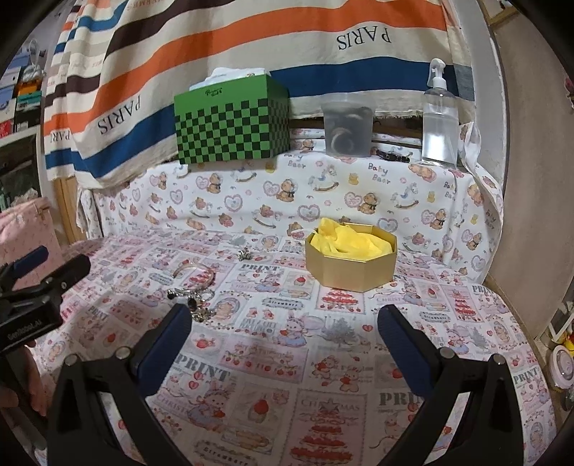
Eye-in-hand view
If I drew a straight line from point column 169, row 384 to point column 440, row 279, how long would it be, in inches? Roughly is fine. approx. 14 in
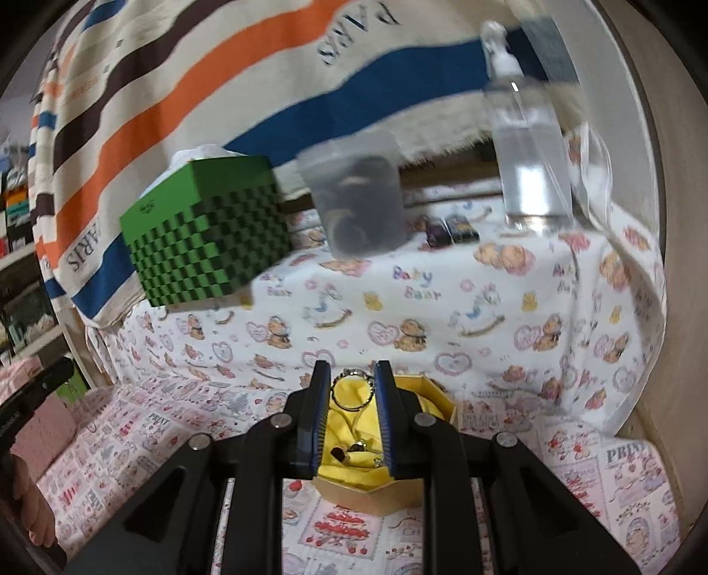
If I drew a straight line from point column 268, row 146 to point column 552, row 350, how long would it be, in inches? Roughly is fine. approx. 15 in
